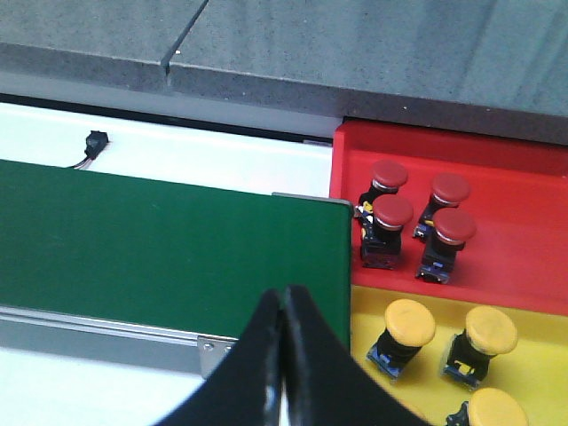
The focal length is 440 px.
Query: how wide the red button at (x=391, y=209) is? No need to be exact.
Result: It's about 4 cm across.
